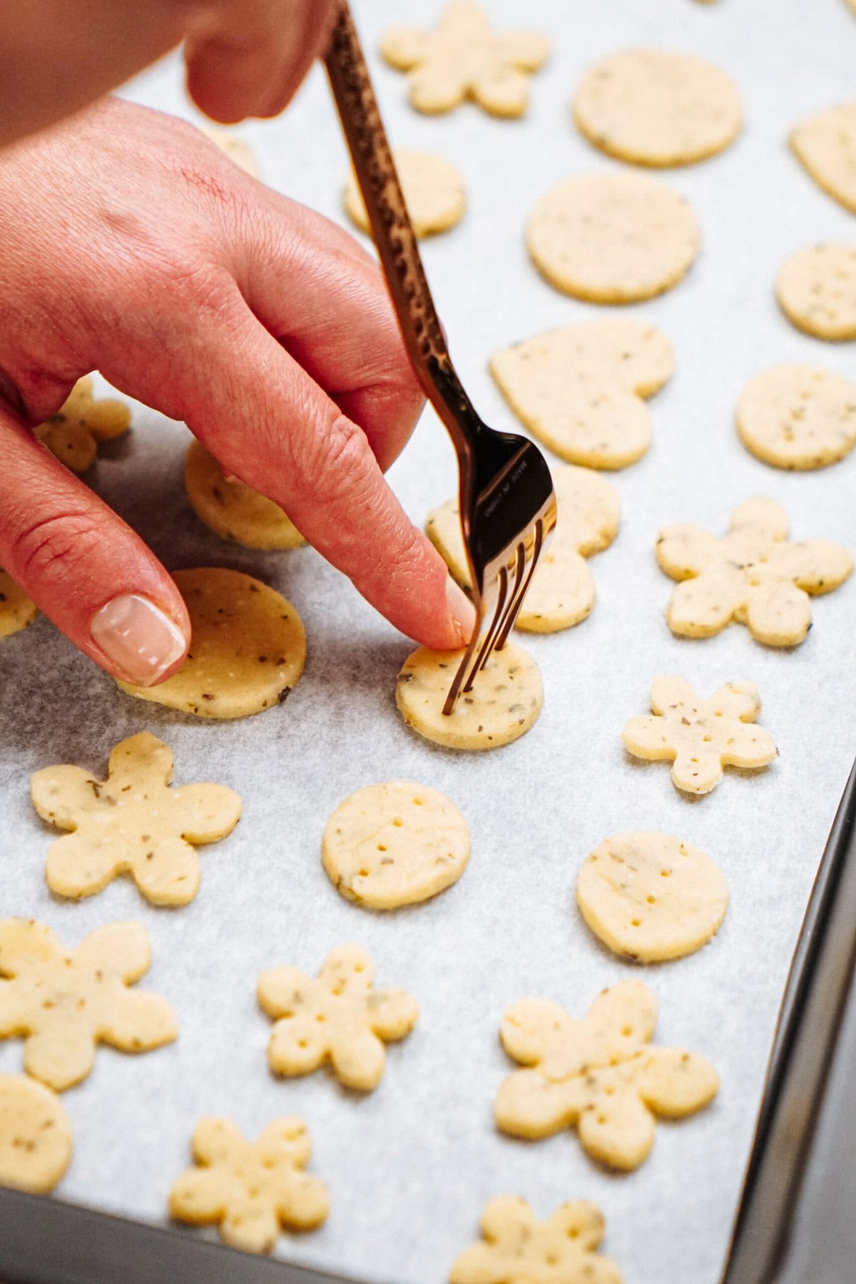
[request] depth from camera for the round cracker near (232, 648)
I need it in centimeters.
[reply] Its depth is about 33.6 cm.
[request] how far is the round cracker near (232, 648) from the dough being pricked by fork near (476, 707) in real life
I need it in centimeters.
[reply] Just about 4.4 cm.
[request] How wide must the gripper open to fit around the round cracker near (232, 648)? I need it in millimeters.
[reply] About 28 mm, judging by the image.
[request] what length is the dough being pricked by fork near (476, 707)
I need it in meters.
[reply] Roughly 0.025 m.
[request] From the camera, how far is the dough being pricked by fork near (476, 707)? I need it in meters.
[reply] Depth: 0.331 m.
